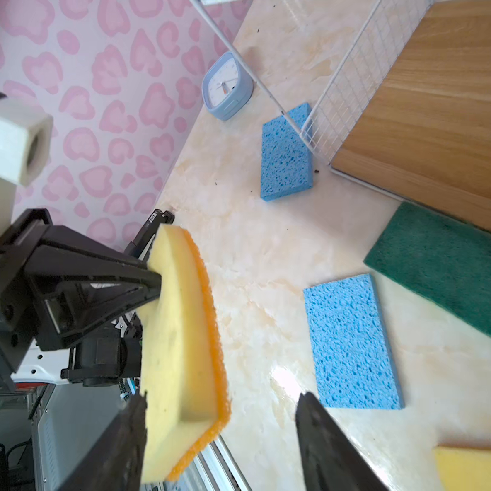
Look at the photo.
Which way should I jog the tool to line it up with the green sponge located at (x=477, y=273), left or right?
A. right B. left
Answer:
A. right
Which way should I jog the tool to line it up with the pale yellow sponge located at (x=184, y=378), left or right?
A. left B. right
Answer:
A. left
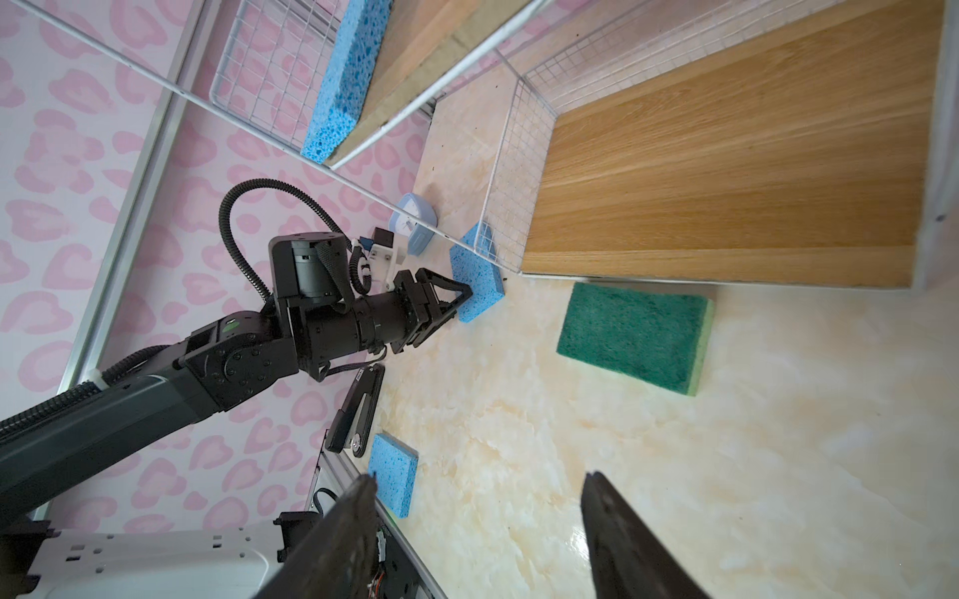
Which way should I jog the tool to line it up with the green sponge, left or right?
A. right B. left
Answer:
A. right
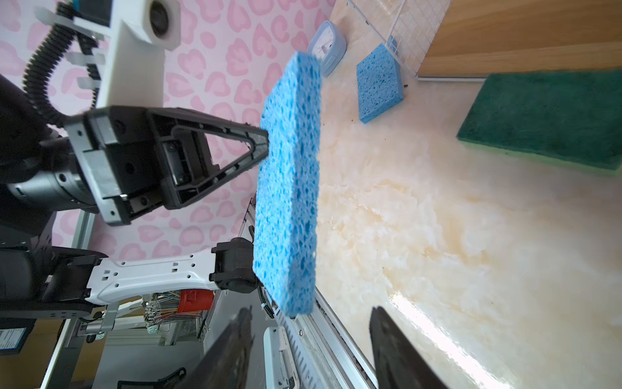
Which way should I jog the tool to line it up with the green sponge located at (x=547, y=114), left or right?
A. right B. left
Answer:
A. right
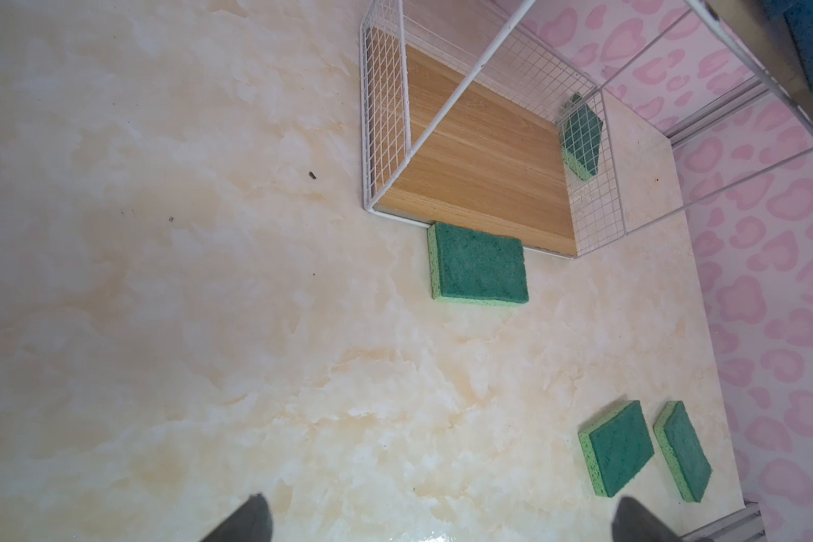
Which way should I jog the tool to line it up with the dark green sponge located at (x=477, y=261), left or right?
A. right B. left
Answer:
A. right
